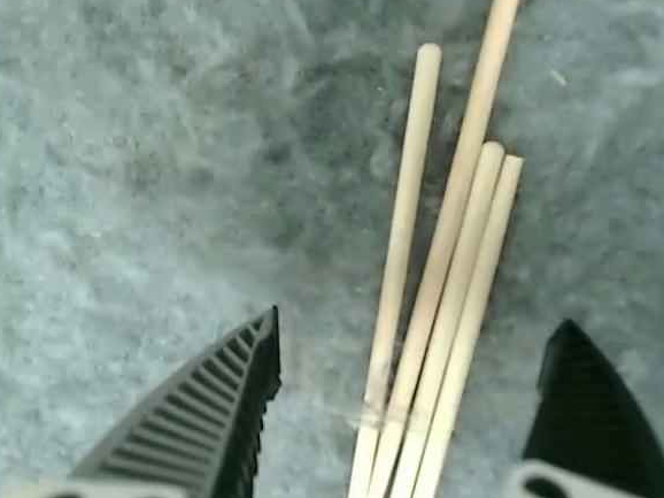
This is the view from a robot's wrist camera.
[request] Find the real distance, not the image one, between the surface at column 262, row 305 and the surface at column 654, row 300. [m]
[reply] 0.100 m
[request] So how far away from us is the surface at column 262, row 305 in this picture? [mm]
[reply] 144 mm
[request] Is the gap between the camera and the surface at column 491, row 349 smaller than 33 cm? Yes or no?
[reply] Yes
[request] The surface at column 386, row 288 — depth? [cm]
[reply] 13.6 cm
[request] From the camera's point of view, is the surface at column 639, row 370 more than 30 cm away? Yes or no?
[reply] No
